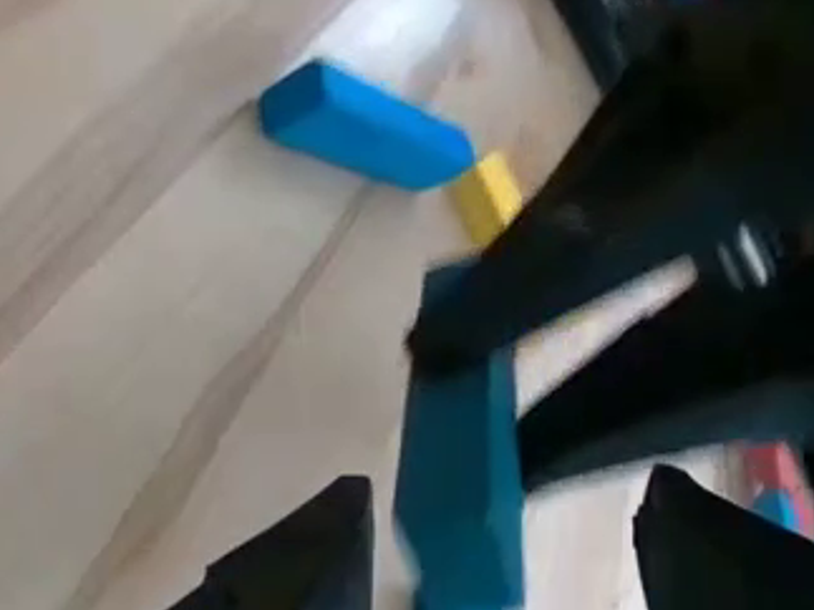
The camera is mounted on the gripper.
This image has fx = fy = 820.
Q: If a divider were set up midway between the blue block seen at x=333, y=117 and the yellow block seen at x=485, y=192, which compartment would the blue block seen at x=333, y=117 end up in, from the camera's view: left or right?
A: Left
Q: If the yellow block seen at x=485, y=192 were pulled directly toward the blue block seen at x=333, y=117, would it move to the left or right in the image?
A: Left
